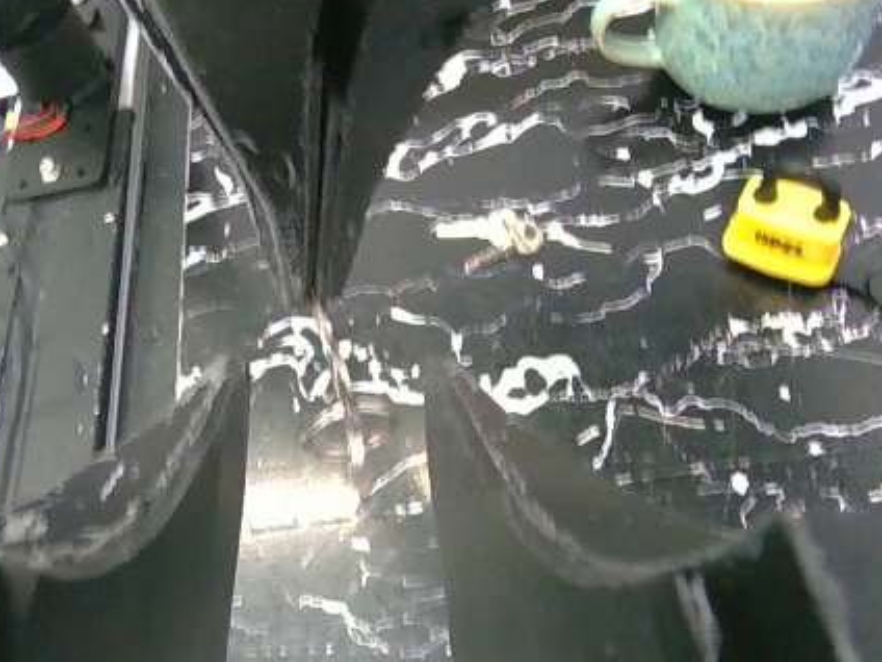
Should the yellow padlock be slid right or left to be centred horizontally, assuming the camera doesn't move? Answer in JSON.
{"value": "left"}
In this photo, with respect to the yellow padlock, does the silver key appear left or right? Answer in JSON.
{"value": "left"}
